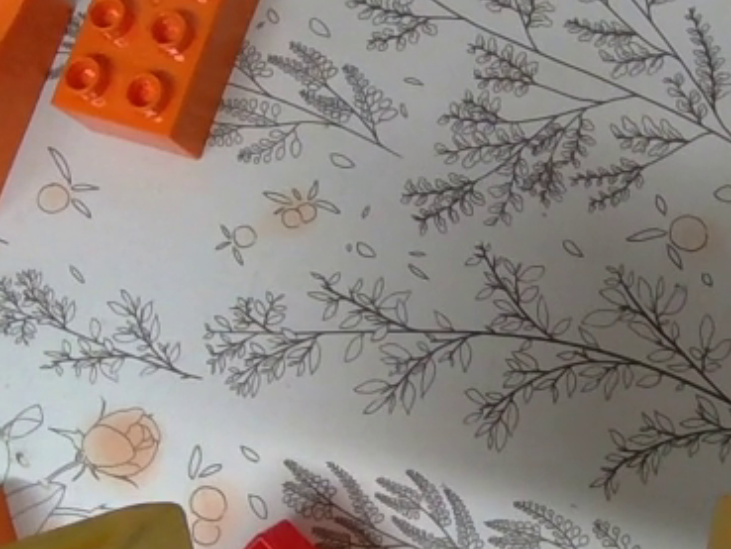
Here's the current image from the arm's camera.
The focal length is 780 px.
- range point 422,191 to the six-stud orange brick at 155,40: 73 mm
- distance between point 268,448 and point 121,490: 37 mm
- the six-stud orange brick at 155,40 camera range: 185 mm
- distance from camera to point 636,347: 177 mm
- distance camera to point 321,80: 200 mm
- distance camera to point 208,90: 196 mm
